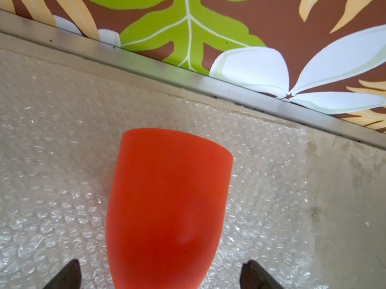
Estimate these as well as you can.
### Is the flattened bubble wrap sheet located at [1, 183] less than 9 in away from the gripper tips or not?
yes

